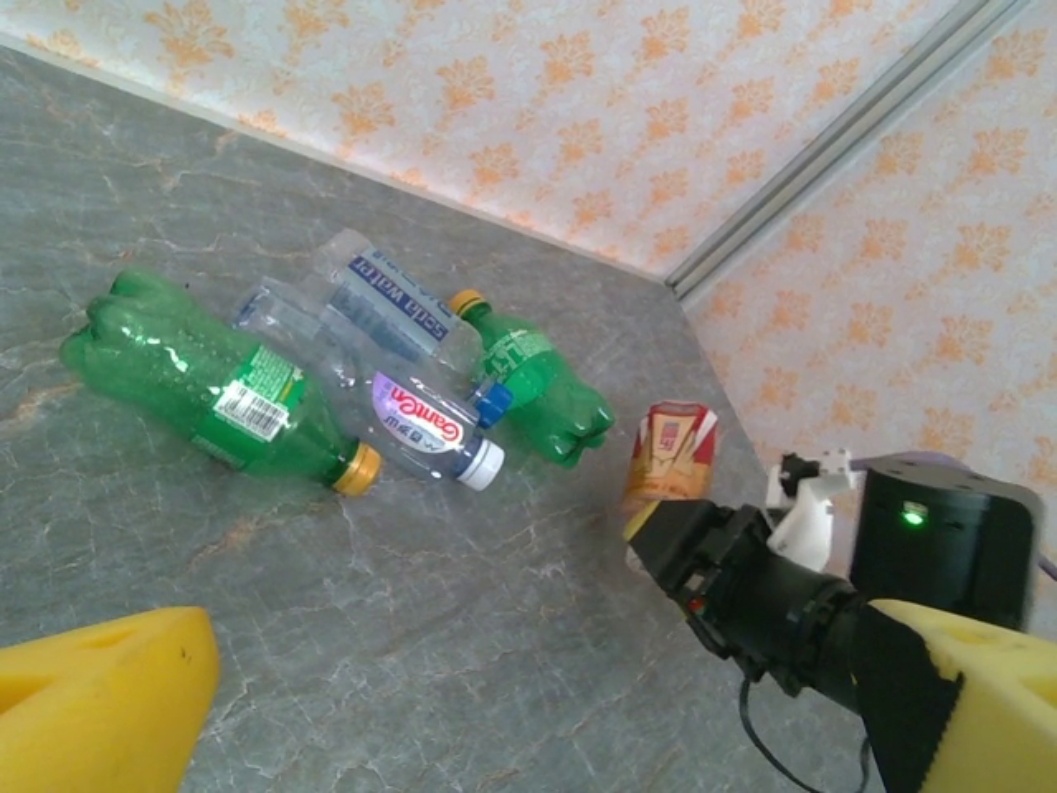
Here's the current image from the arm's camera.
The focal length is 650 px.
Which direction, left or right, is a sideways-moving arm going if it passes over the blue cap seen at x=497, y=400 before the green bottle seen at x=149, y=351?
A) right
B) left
B) left

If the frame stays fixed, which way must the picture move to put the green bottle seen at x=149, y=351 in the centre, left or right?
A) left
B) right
B) right

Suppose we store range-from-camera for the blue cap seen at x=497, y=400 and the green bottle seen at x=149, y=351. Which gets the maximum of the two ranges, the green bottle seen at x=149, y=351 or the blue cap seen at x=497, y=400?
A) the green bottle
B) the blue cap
B) the blue cap

